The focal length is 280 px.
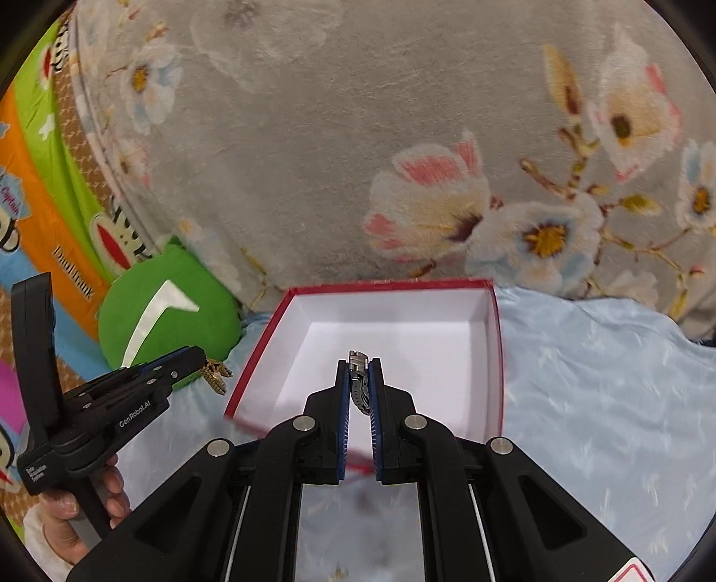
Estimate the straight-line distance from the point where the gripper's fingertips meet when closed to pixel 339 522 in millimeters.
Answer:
256

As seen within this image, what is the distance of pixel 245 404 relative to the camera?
347mm

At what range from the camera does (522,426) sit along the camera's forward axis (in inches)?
11.14

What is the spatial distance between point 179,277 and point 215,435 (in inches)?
12.89

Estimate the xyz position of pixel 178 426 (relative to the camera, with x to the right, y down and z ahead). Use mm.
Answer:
(-343, 238, 404)

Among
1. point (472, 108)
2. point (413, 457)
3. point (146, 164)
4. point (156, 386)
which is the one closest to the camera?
point (413, 457)

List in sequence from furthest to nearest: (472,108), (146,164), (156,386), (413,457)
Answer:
1. (146,164)
2. (472,108)
3. (156,386)
4. (413,457)

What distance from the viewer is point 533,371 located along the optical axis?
32.0 cm

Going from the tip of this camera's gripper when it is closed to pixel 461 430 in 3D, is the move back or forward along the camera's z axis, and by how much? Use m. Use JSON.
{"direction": "forward", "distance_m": 0.177}

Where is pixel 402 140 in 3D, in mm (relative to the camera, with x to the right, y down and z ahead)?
(47, -179, 270)

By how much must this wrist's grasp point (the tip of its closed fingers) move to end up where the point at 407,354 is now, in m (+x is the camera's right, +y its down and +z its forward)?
(0.071, 0.045, 0.283)

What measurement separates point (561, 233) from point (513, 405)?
0.788 ft

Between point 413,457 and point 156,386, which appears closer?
point 413,457

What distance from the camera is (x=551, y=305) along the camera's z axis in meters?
0.357

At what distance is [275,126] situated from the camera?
284 mm

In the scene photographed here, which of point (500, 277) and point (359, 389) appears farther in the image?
point (500, 277)

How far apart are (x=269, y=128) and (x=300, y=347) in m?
0.358

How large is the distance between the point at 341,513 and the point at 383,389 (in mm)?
277

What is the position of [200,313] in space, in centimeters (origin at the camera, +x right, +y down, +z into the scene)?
(-32.5, 2.5, 50.1)

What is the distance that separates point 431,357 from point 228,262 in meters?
0.403

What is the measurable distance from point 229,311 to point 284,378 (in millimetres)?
216

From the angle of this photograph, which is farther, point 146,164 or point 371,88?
point 146,164

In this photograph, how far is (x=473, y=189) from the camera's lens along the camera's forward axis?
0.967 feet

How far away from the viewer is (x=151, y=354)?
1.462 feet

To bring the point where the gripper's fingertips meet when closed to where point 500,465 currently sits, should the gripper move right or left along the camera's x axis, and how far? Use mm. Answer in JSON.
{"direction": "right", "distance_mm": 33}

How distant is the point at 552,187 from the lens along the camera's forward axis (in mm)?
253

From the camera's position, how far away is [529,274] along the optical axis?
36.6 centimetres
